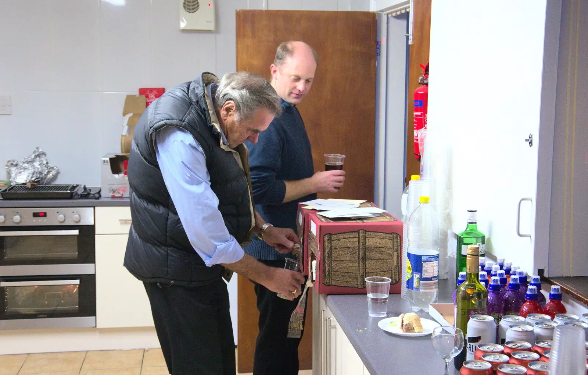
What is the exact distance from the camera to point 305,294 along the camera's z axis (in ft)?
6.20

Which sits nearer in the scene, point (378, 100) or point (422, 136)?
point (422, 136)

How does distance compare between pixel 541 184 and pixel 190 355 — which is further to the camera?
pixel 190 355

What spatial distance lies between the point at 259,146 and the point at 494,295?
44.4 inches

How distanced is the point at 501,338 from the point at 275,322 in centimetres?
115

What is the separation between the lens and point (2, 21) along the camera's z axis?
3521 millimetres

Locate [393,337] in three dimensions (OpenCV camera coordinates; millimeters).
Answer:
(242, 365, 1360)

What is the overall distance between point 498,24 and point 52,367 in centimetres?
289

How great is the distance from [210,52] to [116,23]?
0.62 metres

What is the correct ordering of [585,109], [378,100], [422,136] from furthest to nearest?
[378,100]
[422,136]
[585,109]

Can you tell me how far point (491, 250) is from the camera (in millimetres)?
1568

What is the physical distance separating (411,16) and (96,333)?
2542 mm

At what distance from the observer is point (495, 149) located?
1520 millimetres

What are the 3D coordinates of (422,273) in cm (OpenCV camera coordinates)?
(34, 23, 147)

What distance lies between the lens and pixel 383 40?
10.5ft

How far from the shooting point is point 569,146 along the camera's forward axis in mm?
1322

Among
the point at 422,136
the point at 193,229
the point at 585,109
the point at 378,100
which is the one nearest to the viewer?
the point at 585,109

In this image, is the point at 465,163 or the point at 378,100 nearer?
the point at 465,163

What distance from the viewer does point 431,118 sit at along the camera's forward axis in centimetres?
203

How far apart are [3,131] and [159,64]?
109cm

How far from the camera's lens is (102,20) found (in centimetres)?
358

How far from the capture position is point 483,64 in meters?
1.61

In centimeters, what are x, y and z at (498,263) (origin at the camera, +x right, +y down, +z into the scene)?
(51, 19, 140)
